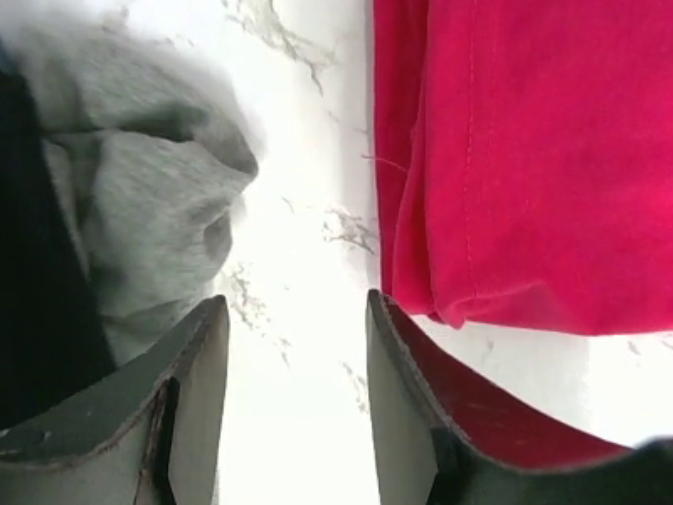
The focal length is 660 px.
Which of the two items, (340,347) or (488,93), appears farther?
(340,347)

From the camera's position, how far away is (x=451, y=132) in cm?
21.2

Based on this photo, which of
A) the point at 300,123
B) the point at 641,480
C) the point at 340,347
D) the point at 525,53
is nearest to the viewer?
the point at 641,480

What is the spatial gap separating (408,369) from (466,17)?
0.137 metres

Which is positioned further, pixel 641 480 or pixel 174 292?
pixel 174 292

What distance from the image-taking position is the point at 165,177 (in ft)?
0.656

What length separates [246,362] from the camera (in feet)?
0.847

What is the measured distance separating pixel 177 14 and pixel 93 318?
0.105 m

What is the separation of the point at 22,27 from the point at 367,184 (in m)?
0.127

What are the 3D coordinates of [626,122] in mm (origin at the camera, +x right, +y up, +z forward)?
(93, 42, 216)

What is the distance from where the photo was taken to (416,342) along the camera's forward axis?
115mm

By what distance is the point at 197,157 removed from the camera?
201mm

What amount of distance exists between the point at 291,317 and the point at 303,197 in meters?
0.047

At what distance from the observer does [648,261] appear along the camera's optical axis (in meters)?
0.234

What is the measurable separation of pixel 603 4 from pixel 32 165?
17.7 cm

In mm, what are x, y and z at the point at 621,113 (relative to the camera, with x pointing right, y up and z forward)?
(91, 45, 214)

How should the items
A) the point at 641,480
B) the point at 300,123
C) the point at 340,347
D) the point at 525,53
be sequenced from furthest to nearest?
1. the point at 340,347
2. the point at 300,123
3. the point at 525,53
4. the point at 641,480

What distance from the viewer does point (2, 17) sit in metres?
0.221

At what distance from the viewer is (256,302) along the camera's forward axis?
0.819 feet

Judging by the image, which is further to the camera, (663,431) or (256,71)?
(663,431)

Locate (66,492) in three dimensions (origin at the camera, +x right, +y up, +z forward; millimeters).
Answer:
(-20, -18, 49)

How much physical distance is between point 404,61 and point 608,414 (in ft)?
0.504

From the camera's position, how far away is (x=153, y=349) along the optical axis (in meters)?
0.110
